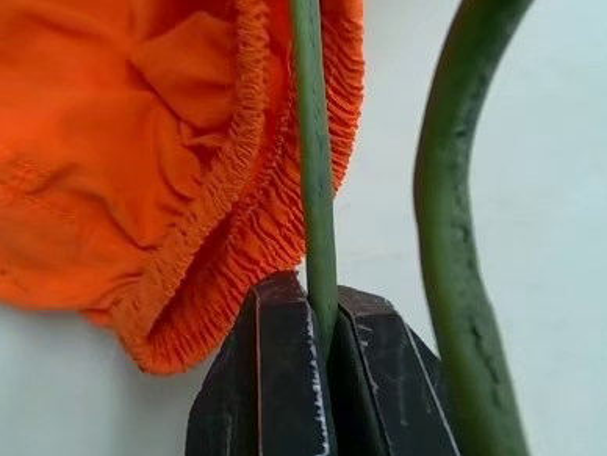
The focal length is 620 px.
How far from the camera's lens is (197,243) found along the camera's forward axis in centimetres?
12.4

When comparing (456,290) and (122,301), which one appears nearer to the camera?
(456,290)

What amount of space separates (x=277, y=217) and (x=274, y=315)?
0.044 meters

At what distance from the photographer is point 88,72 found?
0.479 ft

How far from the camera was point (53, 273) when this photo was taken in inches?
5.20

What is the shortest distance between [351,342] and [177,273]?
0.063 metres

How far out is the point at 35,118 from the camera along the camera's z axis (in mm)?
135

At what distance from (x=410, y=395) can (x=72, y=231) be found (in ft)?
0.311

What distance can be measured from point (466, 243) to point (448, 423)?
0.058 feet

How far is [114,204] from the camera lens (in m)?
0.135

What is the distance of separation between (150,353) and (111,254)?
2.4 cm

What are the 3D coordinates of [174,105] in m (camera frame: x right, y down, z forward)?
(-0.030, -0.028, 0.144)

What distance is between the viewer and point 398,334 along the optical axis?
0.229 ft

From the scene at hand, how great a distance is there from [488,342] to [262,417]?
0.023 meters

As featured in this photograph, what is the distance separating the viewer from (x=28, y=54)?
0.475 feet

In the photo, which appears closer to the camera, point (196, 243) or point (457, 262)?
point (457, 262)

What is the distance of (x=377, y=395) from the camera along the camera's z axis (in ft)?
0.205

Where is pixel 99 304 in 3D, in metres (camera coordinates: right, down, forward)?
(-0.044, 0.017, 0.131)

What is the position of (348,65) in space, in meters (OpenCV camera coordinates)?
(0.008, -0.028, 0.109)

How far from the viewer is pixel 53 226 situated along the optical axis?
132 mm
